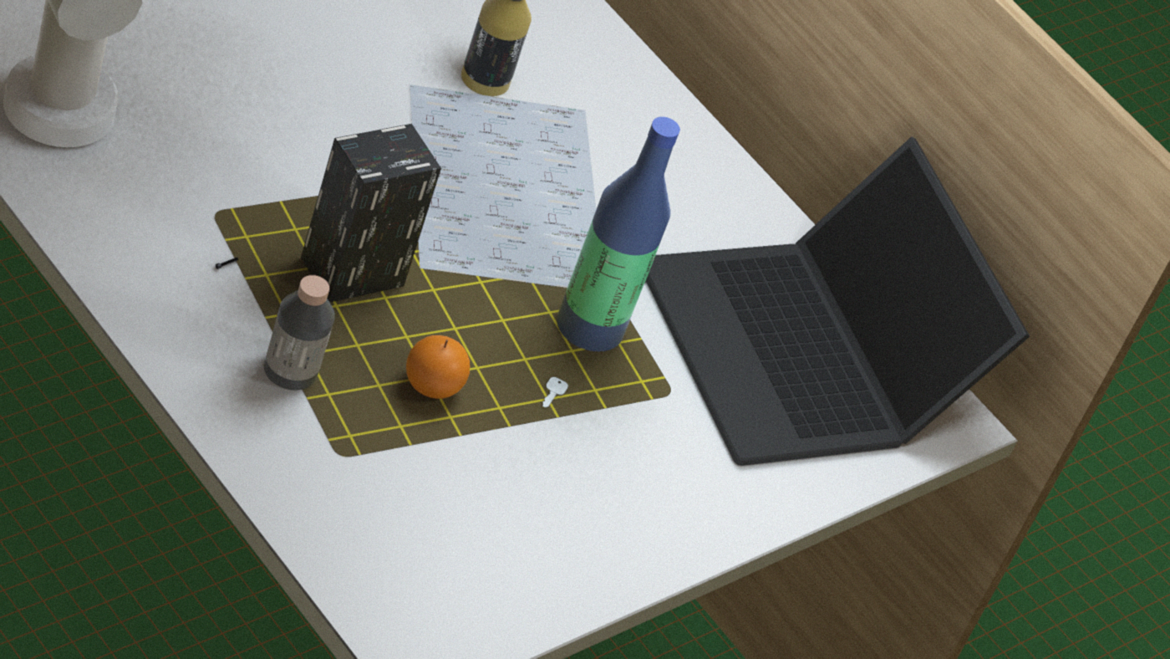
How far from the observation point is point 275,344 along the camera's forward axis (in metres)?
3.266

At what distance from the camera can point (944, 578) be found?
12.611 feet

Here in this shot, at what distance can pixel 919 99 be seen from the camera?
362.9 cm

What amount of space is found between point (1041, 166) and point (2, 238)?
5.154ft

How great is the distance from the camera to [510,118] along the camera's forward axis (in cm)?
367.6

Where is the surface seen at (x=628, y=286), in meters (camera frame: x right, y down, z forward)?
(0.046, -0.046, 3.383)

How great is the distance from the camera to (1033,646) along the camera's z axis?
436.1cm

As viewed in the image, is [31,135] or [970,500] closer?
[31,135]

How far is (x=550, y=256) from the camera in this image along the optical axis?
11.596 feet

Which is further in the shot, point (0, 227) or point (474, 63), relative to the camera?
point (0, 227)

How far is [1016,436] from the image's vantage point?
3.669 metres

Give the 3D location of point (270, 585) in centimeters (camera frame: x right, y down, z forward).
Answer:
(-40.4, 32.9, 408.4)

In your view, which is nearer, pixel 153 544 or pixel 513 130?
pixel 513 130

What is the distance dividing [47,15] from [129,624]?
0.930 meters

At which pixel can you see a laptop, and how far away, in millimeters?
[841,322], 3565 millimeters

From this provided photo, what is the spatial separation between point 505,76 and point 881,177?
0.453 m

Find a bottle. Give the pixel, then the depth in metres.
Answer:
[300, 335], 3.238 metres

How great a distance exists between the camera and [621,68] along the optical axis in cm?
379.2

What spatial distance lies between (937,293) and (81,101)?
953 mm
